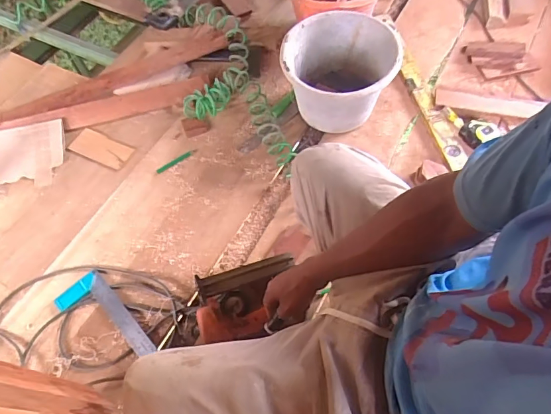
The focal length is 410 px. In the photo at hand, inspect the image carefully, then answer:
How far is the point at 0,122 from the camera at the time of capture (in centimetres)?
112.5

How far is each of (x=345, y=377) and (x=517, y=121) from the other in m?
0.805

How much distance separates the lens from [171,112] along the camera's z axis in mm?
1168

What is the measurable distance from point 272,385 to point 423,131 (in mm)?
760

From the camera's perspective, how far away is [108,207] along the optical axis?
102.9 centimetres

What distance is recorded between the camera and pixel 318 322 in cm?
55.1

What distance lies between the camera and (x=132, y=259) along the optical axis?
37.34 inches

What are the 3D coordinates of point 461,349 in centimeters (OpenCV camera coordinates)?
(13.9, 10.7, 30.8)

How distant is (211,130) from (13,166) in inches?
21.37

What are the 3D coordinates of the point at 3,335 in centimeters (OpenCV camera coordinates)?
(-59.7, 28.2, 87.4)

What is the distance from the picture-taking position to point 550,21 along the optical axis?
1.116m

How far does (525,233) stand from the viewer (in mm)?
312

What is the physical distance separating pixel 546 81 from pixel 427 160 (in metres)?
0.407

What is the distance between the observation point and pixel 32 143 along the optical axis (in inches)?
43.48

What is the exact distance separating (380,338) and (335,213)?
21.4 centimetres

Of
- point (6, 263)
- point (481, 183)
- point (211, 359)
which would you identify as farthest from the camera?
point (6, 263)

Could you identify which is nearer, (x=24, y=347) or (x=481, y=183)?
(x=481, y=183)

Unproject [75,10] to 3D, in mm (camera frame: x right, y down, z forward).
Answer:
(-757, -742, 1548)

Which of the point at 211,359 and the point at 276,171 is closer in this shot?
the point at 211,359

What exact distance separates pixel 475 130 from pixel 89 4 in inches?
52.94

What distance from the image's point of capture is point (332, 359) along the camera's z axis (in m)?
0.491

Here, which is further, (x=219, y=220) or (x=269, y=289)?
(x=219, y=220)

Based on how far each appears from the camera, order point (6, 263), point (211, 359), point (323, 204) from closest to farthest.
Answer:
point (211, 359), point (323, 204), point (6, 263)
